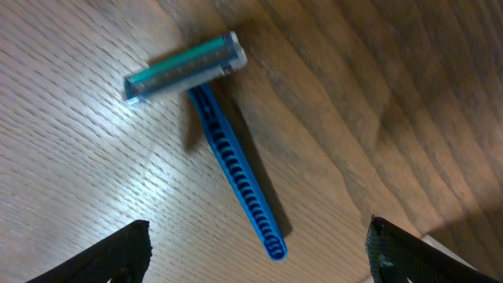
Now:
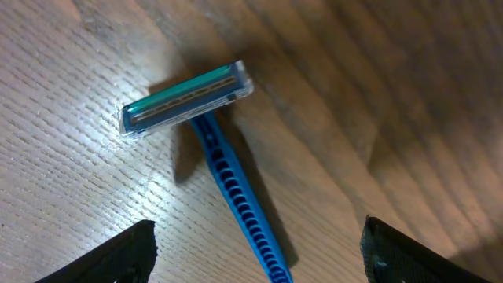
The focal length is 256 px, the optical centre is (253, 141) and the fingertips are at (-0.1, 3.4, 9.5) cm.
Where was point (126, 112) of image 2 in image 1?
[127, 82]
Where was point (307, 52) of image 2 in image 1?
[300, 27]
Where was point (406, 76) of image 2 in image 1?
[395, 51]
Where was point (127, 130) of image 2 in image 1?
[129, 99]
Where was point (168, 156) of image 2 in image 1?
[168, 128]
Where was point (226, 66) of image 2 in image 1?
[221, 38]
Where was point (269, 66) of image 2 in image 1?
[263, 40]
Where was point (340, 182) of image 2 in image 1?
[331, 155]
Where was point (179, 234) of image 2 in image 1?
[179, 204]
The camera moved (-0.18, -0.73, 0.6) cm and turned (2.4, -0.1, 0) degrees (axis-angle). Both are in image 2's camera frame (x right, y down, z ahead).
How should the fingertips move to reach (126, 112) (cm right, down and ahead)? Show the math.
Same point in image 1: (127, 82)
Lens distortion: small
With the camera's turn undone = (127, 82) rotated by (-2.4, 0.1, 0) degrees = (129, 93)
Parallax in y = 93 - 112 = -19 px
Pixels from centre = 93 - 141 = -48 px
Depth = (focal length * move down - pixels from centre * move ahead) / parallax = (256 * (-0.73) - (-48) * 0.6) / (-19) = (-186.88 - (-28.8)) / (-19) = -158.08 / (-19) = 8.3 cm
Right of the camera = (x - centre x) * depth / focal length = (126 - 253) * 8.3 / 256 = -4.1 cm
Down from the camera = (y - centre y) * depth / focal length = (112 - 141) * 8.3 / 256 = -0.9 cm
From the fingertips = (right, down, depth) - fingertips = (-4.1, -0.9, 8.3) - (-0.1, 3.4, 9.5) = (-4.0, -4.3, -1.2) cm
Is that point where the fingertips would close? no
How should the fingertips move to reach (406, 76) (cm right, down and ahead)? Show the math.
Same point in image 1: (395, 51)
Lens distortion: small
With the camera's turn undone = (395, 51) rotated by (-2.4, 0.1, 0) degrees = (394, 63)
Parallax in y = 63 - 76 = -13 px
Pixels from centre = 63 - 141 = -78 px
Depth = (focal length * move down - pixels from centre * move ahead) / parallax = (256 * (-0.73) - (-78) * 0.6) / (-13) = (-186.88 - (-46.8)) / (-13) = -140.08 / (-13) = 10.8 cm
Right of the camera = (x - centre x) * depth / focal length = (406 - 253) * 10.8 / 256 = 6.5 cm
Down from the camera = (y - centre y) * depth / focal length = (76 - 141) * 10.8 / 256 = -2.7 cm
From the fingertips = (right, down, depth) - fingertips = (6.5, -2.7, 10.8) - (-0.1, 3.4, 9.5) = (6.6, -6.1, 1.3) cm
Is that point where the fingertips would close? no
